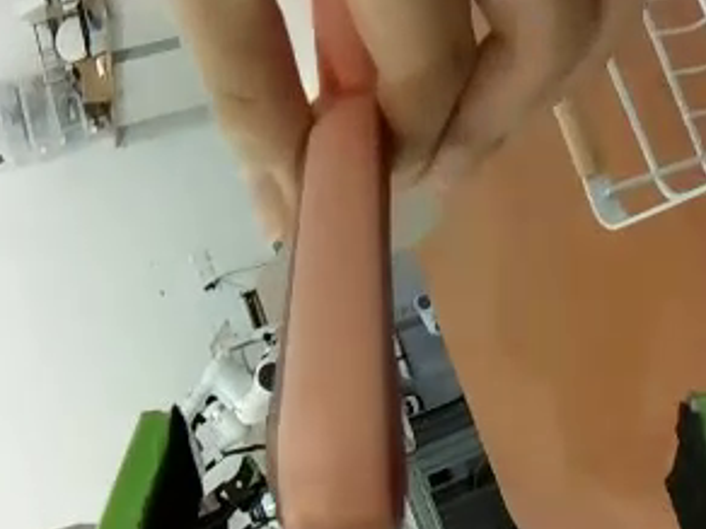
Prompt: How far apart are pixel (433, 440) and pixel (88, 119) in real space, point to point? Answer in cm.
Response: 393.8 cm

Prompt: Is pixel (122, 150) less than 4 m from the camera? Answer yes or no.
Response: no

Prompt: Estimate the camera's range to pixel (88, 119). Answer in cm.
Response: 520.4 cm

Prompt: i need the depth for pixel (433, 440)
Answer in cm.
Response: 195.5 cm

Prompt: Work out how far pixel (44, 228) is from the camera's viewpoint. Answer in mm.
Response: 5133 mm

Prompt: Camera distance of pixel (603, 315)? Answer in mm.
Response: 724 mm

